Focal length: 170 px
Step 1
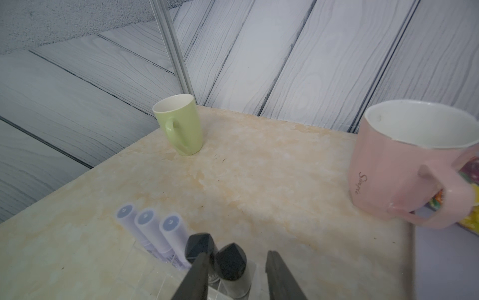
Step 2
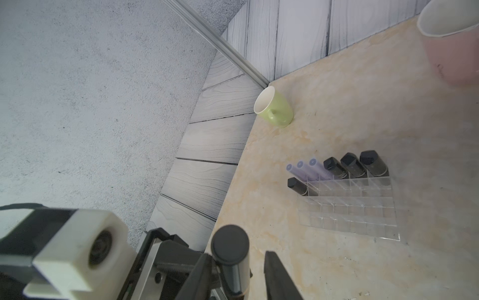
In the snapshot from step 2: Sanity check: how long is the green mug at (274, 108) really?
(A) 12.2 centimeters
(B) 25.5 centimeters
A
